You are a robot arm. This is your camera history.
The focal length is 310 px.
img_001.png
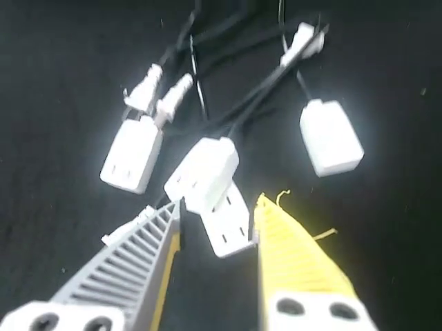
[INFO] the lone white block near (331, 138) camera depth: 22.0 cm.
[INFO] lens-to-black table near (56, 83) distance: 29.2 cm.
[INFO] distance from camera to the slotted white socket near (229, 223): 20.4 cm.
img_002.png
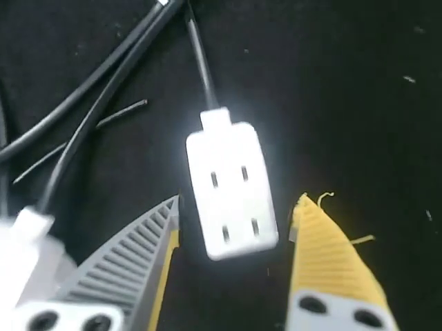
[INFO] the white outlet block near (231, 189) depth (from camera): 12.1 cm.
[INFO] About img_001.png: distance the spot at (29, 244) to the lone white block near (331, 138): 23.3 cm.
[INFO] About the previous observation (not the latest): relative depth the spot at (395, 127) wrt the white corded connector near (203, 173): 4.1 cm.
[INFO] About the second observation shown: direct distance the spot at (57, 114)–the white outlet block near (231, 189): 7.7 cm.
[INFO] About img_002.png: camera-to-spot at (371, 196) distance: 14.8 cm.
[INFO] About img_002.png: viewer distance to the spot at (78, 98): 12.9 cm.
